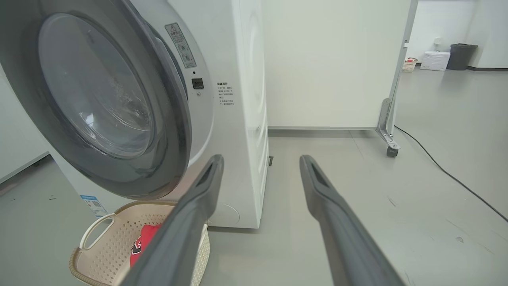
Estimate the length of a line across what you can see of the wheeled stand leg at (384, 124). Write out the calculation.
Physical size ~ 25.2 cm
Edges: (381, 105), (391, 157)
Size in pixels = sqrt((391 - 381)**2 + (157 - 105)**2) = 53 px
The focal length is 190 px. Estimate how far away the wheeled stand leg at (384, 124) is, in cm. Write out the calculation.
Distance from the camera = focal length * physical size / size in pixels = 190 * 25.2 / 53 = 90.3 cm
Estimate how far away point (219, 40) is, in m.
0.321
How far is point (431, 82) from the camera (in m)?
1.902
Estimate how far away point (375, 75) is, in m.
0.852
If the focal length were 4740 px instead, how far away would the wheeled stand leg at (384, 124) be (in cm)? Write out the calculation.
Distance from the camera = focal length * physical size / size in pixels = 4740 * 25.2 / 53 = 2253.7 cm
